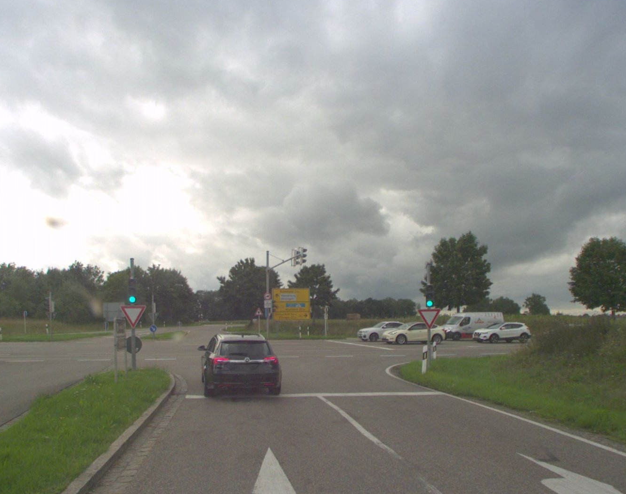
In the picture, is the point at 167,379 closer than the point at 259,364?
No

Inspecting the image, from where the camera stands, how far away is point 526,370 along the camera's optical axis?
47.9ft

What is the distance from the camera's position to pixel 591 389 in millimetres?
10894

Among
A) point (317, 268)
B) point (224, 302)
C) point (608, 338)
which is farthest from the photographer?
point (224, 302)

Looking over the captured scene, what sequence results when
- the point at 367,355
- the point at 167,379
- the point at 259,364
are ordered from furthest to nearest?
the point at 367,355, the point at 167,379, the point at 259,364

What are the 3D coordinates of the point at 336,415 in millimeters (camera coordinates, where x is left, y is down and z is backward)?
(-395, 2960, -7922)

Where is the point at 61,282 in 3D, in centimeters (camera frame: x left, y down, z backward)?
(4359, 577, -7433)

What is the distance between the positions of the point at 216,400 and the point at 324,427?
344 centimetres

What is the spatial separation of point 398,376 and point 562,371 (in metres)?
4.47

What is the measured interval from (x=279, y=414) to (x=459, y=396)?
4706 millimetres

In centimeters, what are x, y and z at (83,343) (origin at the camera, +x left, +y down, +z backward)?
(1731, 695, -3178)

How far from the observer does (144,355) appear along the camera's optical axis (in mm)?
22092

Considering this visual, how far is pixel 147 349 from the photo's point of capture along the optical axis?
85.0 feet

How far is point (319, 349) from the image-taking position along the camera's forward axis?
27.4 meters

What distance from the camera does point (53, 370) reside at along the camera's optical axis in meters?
15.3

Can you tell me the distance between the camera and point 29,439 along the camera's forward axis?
512 centimetres

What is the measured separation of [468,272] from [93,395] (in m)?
47.7

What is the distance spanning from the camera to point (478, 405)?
9334 millimetres

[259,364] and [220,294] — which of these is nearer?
[259,364]

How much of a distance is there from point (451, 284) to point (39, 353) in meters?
41.9

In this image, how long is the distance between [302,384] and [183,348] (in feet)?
55.1

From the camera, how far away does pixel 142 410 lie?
7459 millimetres
